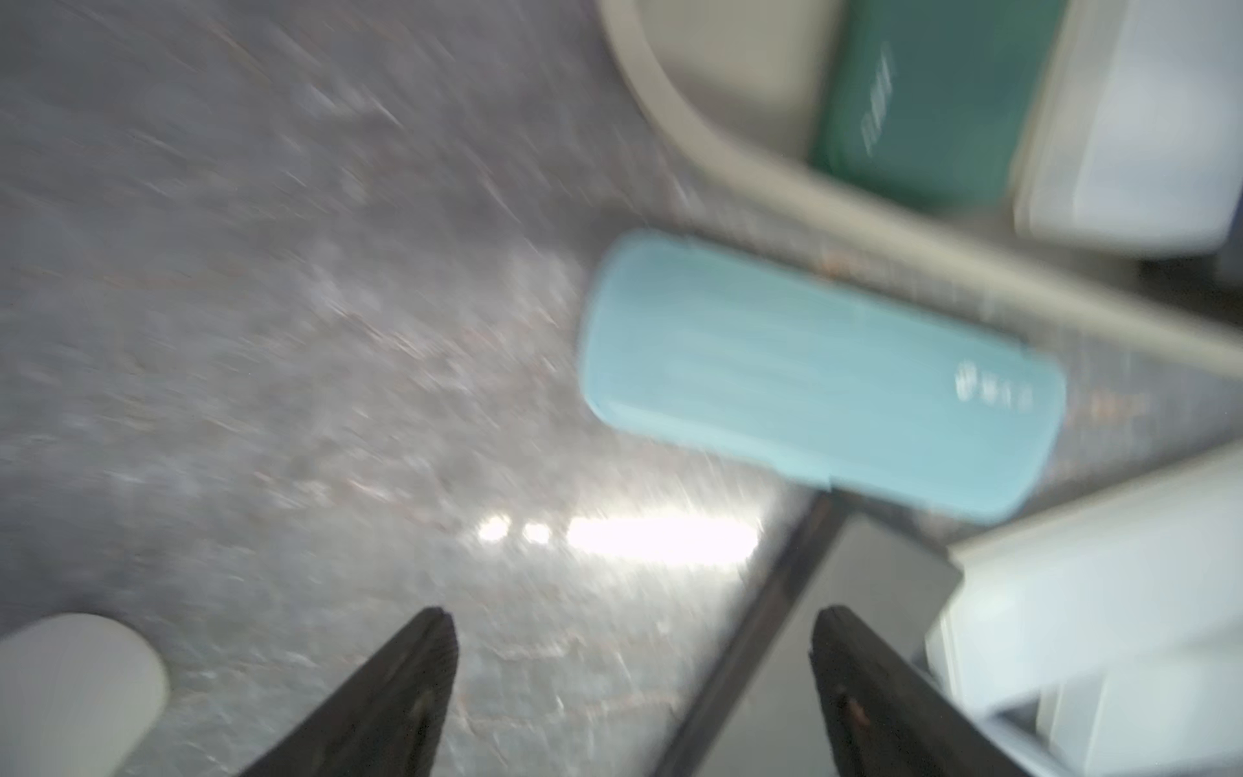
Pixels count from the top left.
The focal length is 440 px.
- Length of the light blue case? [mm] A rough figure will do. Number only.
= 221
- How far off is the light blue case from whoever took this picture? [mm] A rough figure will do. Number only.
= 184
